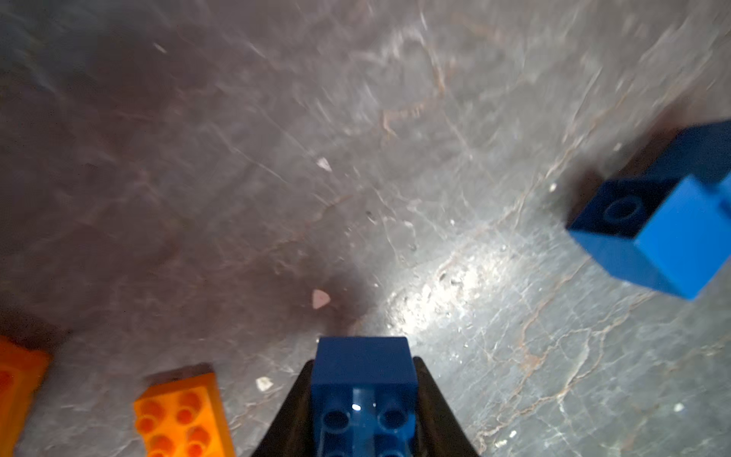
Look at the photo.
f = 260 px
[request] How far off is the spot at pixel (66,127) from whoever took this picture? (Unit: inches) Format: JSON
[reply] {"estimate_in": 4.2}
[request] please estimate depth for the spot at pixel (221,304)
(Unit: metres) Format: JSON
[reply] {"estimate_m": 0.120}
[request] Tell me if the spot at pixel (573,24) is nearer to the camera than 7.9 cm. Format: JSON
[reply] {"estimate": false}
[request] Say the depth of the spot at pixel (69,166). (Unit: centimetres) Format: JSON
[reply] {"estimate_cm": 10.9}
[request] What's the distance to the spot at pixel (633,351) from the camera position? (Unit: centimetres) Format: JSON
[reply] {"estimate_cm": 14.2}
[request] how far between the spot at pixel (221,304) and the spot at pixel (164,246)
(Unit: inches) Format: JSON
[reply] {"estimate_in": 1.4}
